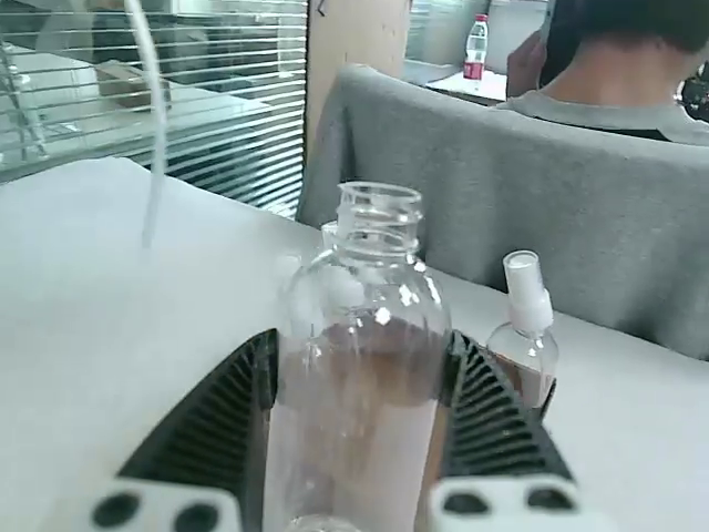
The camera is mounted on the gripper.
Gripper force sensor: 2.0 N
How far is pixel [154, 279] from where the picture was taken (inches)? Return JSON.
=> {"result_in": 20.2}
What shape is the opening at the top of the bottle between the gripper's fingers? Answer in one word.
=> Round
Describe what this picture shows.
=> A gripper with black ridged fingers is around a clear open bottle at a white table, with a small spray-style bottle nearby and a person seated in the background.
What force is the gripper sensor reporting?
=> The gripper force sensor reads 2.0 N.
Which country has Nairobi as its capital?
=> Nairobi is the capital of Kenya.
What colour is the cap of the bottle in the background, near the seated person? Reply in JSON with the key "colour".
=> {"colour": "red"}
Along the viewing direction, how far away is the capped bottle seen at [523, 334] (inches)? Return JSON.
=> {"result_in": 11.1}
